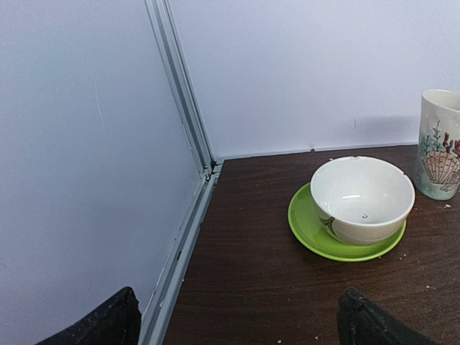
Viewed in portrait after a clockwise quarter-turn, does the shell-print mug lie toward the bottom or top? bottom
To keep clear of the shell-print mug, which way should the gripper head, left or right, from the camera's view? left
